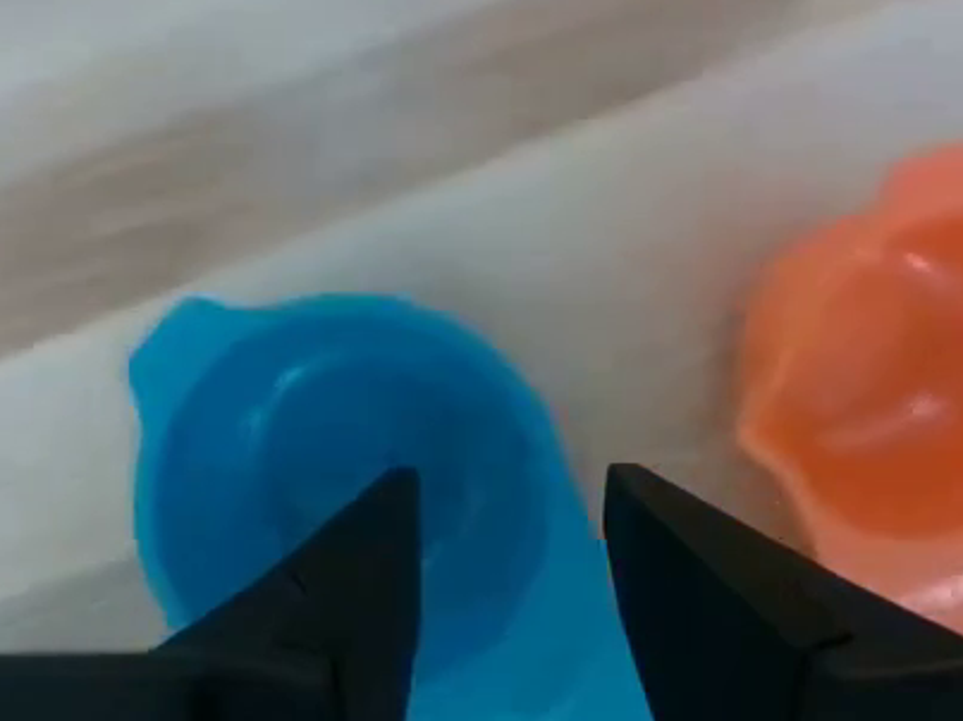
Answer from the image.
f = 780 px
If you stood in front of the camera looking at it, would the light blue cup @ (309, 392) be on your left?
No.
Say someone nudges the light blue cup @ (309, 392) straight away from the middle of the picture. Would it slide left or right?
Left.
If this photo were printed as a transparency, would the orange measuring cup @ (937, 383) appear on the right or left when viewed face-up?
Right.
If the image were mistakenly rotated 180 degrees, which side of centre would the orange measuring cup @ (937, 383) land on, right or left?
Left.
